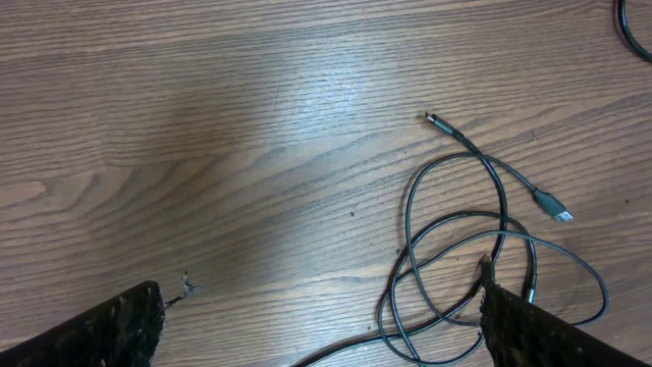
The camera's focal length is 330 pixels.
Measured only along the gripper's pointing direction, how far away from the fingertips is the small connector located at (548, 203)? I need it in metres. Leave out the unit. 0.204
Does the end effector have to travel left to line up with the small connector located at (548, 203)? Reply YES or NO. NO
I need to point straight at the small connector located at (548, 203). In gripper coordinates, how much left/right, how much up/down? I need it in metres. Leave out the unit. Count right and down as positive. 0.212, 0.083
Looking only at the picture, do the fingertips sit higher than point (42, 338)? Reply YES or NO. YES
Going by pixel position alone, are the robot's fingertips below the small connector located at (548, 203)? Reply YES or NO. YES
